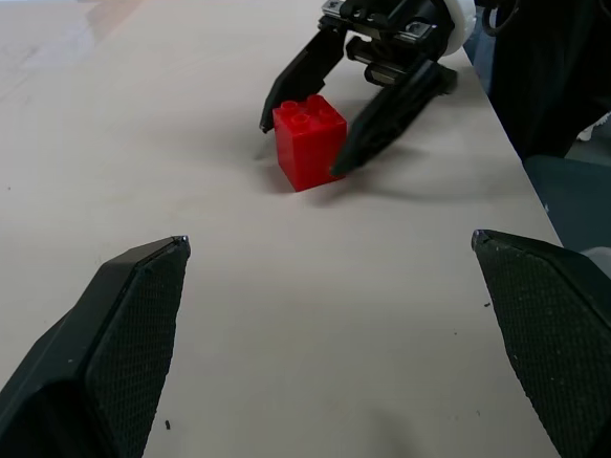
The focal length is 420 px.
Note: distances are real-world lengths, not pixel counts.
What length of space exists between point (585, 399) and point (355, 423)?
0.299 feet

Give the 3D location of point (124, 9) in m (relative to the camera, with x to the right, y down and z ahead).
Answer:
(-0.229, -0.278, 0.511)

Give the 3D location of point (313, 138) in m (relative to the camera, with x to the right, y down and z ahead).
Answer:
(0.004, -0.047, 0.214)

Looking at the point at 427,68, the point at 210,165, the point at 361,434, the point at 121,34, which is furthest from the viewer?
the point at 121,34

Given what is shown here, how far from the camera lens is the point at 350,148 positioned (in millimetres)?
211

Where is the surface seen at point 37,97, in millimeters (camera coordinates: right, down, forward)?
(-231, -113, 347)

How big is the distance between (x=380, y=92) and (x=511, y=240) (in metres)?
0.14

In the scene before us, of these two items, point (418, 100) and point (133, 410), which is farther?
point (418, 100)

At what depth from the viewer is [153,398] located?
7.6 centimetres

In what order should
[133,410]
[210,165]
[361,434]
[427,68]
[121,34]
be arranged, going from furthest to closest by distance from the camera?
[121,34] > [210,165] > [427,68] > [361,434] > [133,410]

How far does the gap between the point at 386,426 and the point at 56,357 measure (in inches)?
4.54

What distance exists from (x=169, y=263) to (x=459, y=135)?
23.4 cm

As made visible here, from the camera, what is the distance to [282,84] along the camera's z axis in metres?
0.24

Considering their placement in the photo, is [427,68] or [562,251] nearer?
[562,251]

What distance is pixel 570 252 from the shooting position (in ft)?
0.26

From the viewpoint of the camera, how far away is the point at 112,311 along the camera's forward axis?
6.5cm

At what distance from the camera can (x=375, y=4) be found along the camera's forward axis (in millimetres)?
214

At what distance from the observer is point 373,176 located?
24.2cm

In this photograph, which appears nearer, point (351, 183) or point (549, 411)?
point (549, 411)

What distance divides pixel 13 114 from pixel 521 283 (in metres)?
0.39

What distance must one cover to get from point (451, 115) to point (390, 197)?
10.2 centimetres

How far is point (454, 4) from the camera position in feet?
0.69

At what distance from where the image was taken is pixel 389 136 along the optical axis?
219 millimetres
